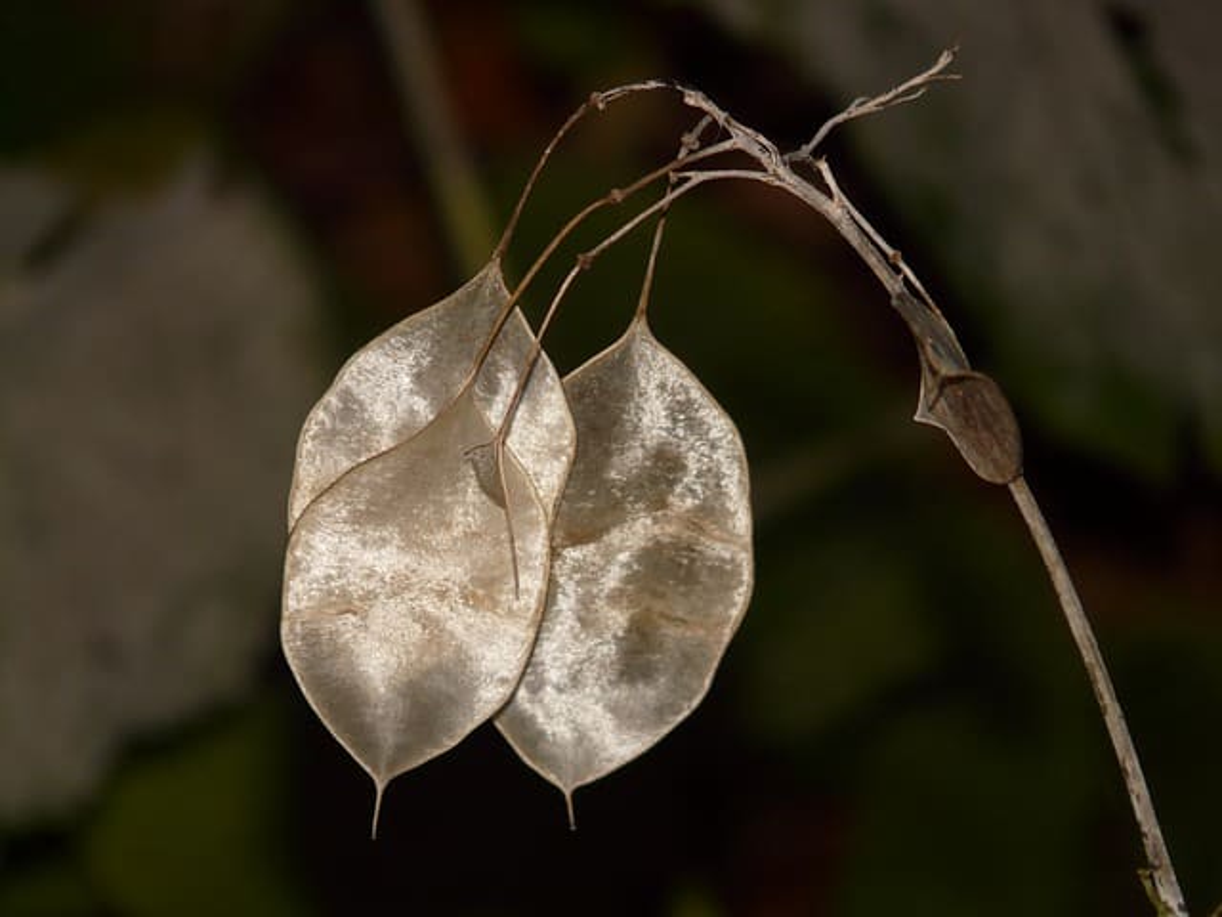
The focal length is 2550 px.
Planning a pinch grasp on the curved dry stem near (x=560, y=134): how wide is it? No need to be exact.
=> 1 mm.
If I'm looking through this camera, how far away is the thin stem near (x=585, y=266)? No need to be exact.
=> 336 mm.
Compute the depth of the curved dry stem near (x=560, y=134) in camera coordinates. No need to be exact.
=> 327 mm.
